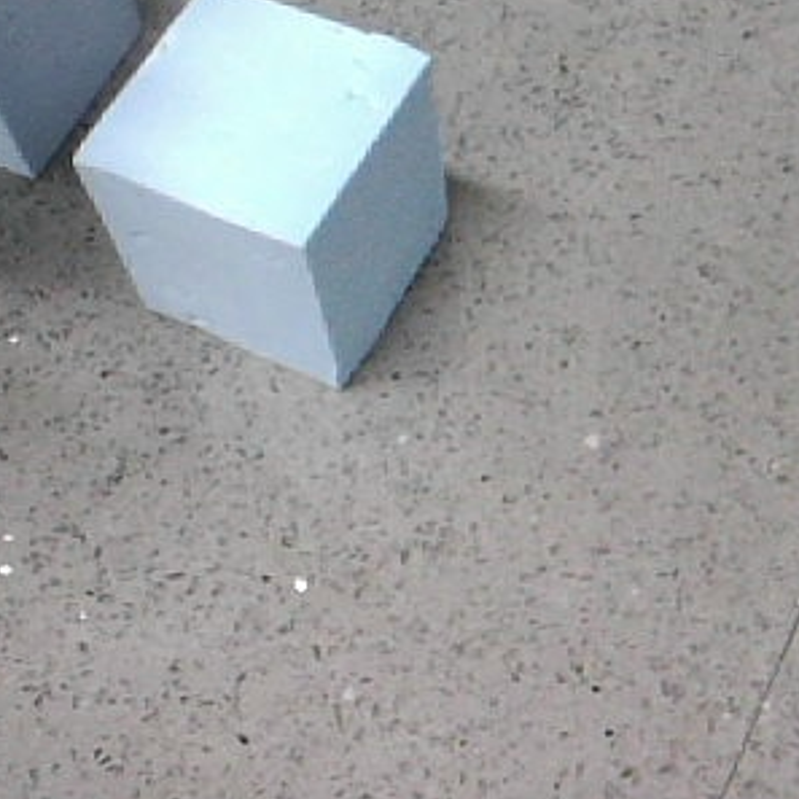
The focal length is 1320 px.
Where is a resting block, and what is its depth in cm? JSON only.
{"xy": [262, 170], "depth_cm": 29.4}
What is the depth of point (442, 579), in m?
0.315
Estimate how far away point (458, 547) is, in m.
0.318
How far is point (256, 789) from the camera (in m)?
0.298
